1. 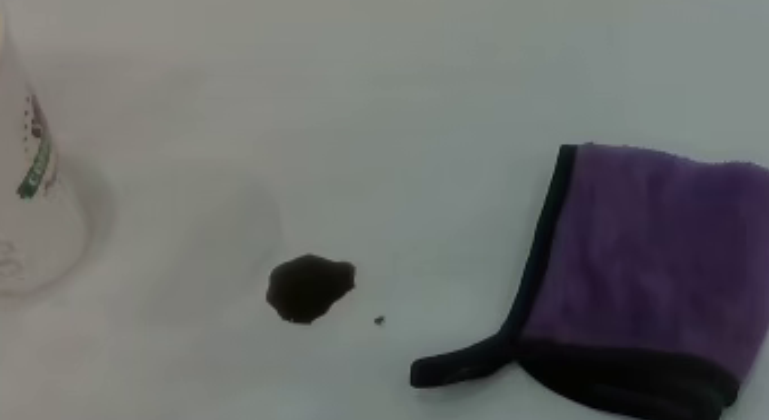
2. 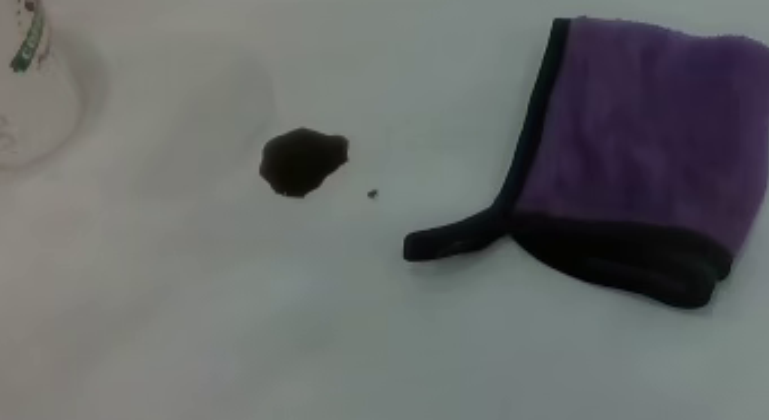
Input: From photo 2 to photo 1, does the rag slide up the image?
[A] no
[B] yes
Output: [A]
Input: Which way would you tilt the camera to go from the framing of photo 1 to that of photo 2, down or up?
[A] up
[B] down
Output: [B]
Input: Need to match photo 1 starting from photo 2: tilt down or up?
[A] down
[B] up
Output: [B]
